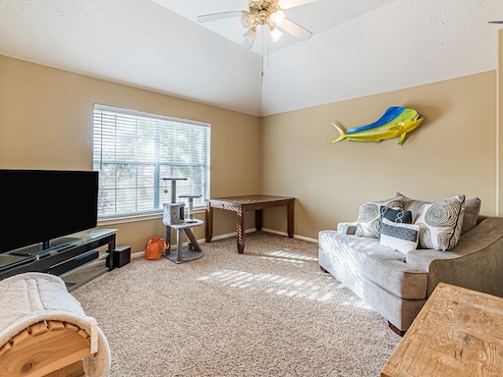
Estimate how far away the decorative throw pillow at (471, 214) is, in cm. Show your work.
Edge pixels: (479, 198), (462, 235)
Real size: about 37.0 cm
Size in pixels = sqrt((479 - 462)^2 + (235 - 198)^2) = 41 px
Focal length: about 270 px
Distance from the camera = focal length * real size / size in pixels = 270 * 37.0 / 41 = 243.7 cm
